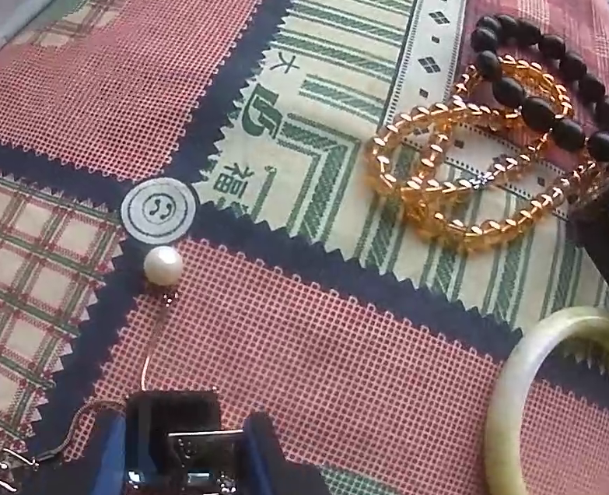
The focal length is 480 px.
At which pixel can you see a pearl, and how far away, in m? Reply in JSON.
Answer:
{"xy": [163, 265], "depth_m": 0.131}

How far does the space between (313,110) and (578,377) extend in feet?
0.413

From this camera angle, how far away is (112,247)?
138 mm

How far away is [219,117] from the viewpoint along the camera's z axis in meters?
0.157

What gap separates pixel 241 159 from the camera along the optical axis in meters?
0.152

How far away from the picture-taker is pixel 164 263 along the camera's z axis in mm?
131

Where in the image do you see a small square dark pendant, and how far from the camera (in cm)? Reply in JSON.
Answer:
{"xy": [181, 437], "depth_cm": 10.8}

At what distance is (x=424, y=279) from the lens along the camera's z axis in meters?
0.143

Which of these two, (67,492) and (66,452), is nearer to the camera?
(67,492)

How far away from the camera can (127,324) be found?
13.0 centimetres

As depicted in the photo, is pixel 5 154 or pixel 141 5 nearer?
pixel 5 154

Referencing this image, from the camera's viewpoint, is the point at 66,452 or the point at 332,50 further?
the point at 332,50

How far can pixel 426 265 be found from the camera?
0.476 ft

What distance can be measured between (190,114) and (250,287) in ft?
0.210

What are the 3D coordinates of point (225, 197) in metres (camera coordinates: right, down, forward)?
(-0.024, -0.016, 0.147)

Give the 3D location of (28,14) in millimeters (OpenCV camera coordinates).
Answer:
(-116, -111, 172)

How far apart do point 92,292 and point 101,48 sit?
0.330 feet

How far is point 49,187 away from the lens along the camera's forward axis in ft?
0.471

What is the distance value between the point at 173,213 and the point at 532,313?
0.119m

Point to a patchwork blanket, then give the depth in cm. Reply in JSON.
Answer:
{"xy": [344, 382], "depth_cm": 13.0}
